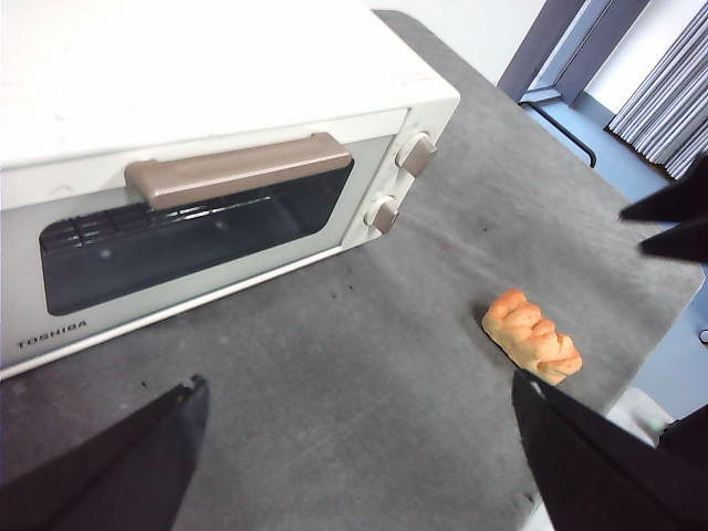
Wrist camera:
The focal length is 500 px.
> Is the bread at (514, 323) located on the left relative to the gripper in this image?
No.
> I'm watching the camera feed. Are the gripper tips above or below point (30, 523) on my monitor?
Above.
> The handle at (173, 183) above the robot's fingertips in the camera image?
Yes.
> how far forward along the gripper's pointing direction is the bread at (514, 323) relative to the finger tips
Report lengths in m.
Around 0.365 m.
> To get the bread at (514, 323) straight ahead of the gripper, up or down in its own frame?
Down.
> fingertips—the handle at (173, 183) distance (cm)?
Around 17.7 cm.
